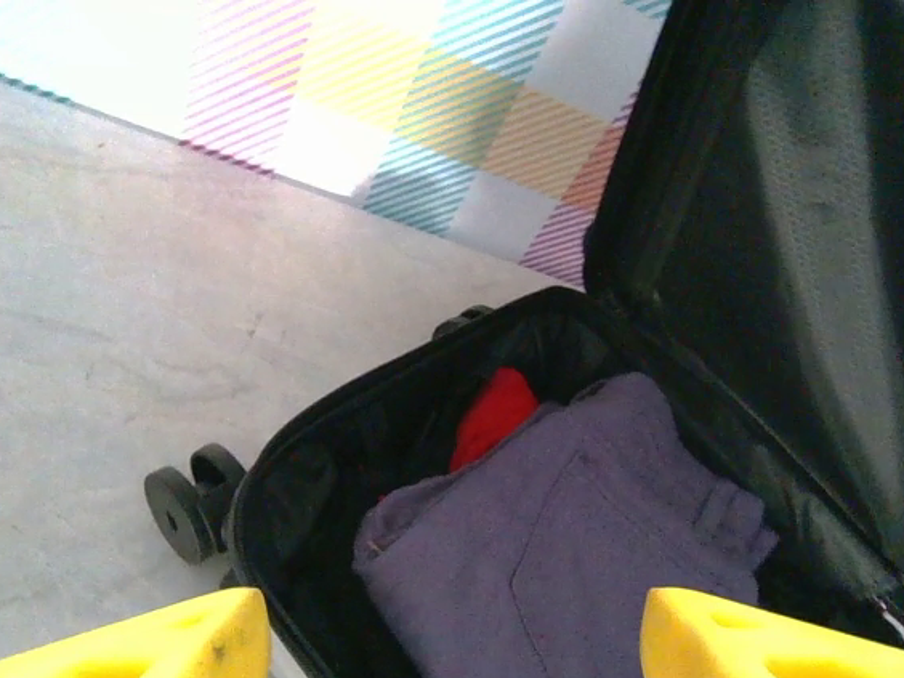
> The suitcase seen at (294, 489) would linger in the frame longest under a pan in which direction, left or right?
left
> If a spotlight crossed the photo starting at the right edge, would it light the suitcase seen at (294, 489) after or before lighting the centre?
after
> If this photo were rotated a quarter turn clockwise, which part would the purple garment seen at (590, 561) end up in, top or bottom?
bottom
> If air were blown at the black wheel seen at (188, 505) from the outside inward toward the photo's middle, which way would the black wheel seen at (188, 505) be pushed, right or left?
right
